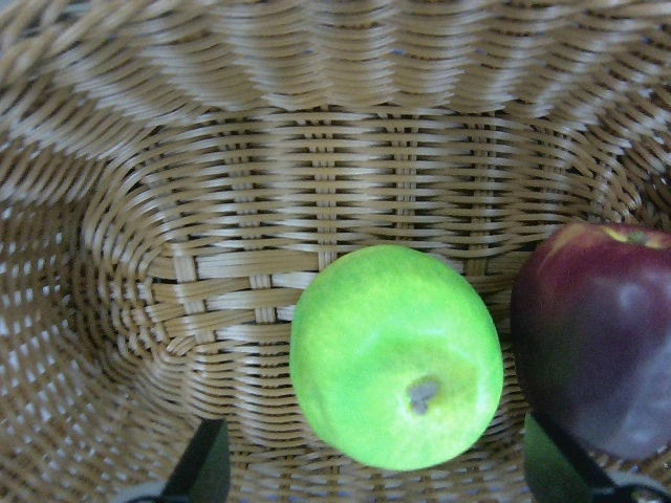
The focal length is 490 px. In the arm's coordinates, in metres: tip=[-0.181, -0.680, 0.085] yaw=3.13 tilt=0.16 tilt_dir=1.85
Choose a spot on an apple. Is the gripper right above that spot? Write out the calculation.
Apple: at (396, 361)
Going straight down, the gripper lands at: (373, 426)
Error right in the image ≈ 0.007 m
Error up in the image ≈ 0.024 m
Image right, in the arm's axes = (cos(yaw), sin(yaw)) = (cos(3.13), sin(3.13)) = (-1.000, 0.012)
Image up, in the arm's axes = (-sin(yaw), cos(yaw)) = (-0.012, -1.000)
Move = error right × image right + error up × image up = 0.007 × (-1.000, 0.012) + 0.024 × (-0.012, -1.000) = (-0.007, -0.024) m
New position = tip + move = (-0.181, -0.680) + (-0.007, -0.024) = (-0.188, -0.704) m
Distance to move = √((-0.007)² + (-0.024)²) = 0.025 m
Lined up (within 0.02 m)? 0.025 ≥ 0.02, so no
